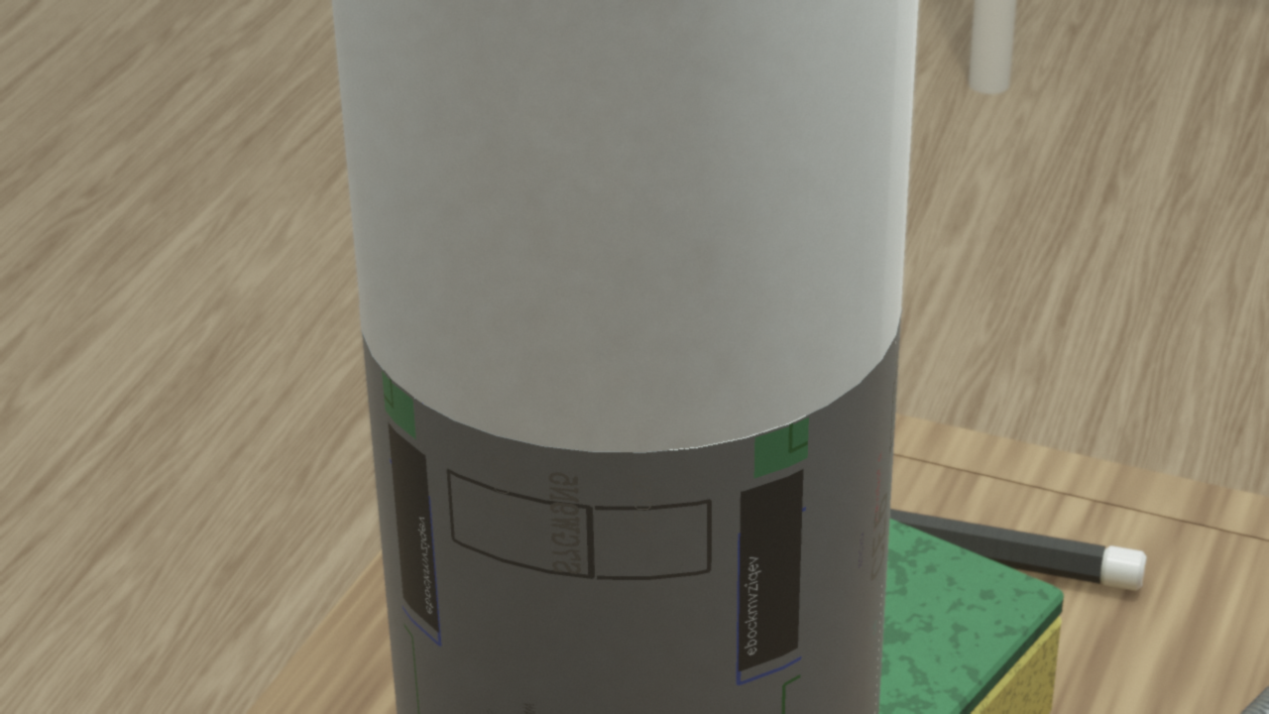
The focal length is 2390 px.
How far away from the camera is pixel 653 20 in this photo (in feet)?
1.036

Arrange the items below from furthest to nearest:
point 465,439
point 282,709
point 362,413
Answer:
point 362,413 → point 282,709 → point 465,439

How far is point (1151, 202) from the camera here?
1.527 meters

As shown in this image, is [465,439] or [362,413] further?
[362,413]

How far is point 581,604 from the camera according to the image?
371mm

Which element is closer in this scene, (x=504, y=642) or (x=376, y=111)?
(x=376, y=111)

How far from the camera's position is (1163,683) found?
542 millimetres

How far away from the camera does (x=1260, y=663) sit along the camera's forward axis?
547 millimetres

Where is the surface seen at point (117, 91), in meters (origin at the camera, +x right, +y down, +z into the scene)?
(-0.362, -0.186, 1.677)

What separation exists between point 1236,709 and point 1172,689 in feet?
0.048

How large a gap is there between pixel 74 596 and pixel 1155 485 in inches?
29.16

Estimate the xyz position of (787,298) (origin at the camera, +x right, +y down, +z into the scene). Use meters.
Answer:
(0.022, -0.008, 0.347)

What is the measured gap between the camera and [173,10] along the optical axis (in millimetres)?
1786

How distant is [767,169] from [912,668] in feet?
0.619

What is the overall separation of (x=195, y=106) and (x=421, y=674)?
1302 mm

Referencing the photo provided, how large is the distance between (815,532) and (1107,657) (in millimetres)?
196

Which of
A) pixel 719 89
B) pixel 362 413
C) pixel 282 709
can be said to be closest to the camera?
pixel 719 89

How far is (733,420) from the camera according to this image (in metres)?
0.354

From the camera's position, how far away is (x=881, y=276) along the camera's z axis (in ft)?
1.194

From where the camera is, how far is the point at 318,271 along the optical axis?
1.471 m

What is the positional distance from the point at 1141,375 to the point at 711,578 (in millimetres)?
1032

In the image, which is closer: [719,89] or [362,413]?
[719,89]

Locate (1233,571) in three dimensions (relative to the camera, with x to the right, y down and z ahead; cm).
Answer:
(14.4, 5.2, 57.5)
